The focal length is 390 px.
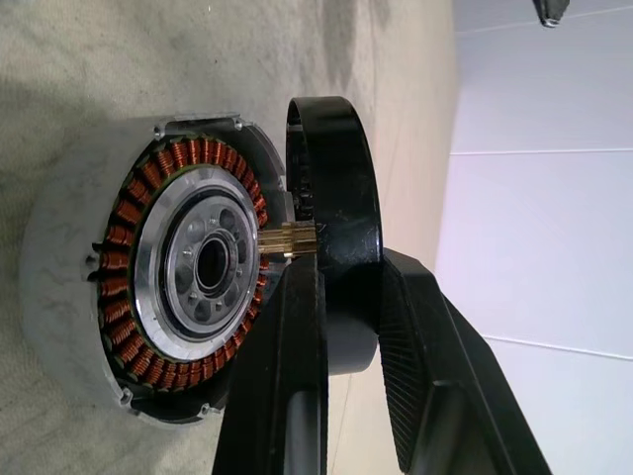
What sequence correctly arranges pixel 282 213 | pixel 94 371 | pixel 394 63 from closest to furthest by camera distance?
pixel 94 371 < pixel 282 213 < pixel 394 63

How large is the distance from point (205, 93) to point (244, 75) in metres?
0.032

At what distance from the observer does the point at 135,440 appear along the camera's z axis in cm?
12.8

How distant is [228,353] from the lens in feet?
0.424

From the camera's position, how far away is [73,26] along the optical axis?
0.107 m

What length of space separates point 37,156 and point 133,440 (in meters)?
0.092

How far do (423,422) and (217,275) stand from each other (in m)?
0.077

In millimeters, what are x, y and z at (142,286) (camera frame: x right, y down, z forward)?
(-41, 12, 96)

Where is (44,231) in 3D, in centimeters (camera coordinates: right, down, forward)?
(-6.4, -0.2, 9.3)

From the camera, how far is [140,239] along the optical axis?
0.307 feet

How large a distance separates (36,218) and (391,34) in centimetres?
38.6

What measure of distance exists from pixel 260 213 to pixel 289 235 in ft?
0.106

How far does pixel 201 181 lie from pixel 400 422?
3.13 inches

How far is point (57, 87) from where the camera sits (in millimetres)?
103

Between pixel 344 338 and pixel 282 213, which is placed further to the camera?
pixel 282 213

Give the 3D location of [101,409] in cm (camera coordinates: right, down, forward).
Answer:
(-6.2, 5.1, 11.6)

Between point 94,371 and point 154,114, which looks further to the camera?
point 154,114

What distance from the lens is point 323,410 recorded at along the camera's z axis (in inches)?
2.38

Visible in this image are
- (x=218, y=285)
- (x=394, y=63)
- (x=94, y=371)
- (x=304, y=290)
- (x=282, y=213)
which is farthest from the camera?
(x=394, y=63)

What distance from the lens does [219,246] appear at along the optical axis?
0.398 feet

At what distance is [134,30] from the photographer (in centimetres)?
12.5

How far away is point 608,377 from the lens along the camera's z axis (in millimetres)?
523
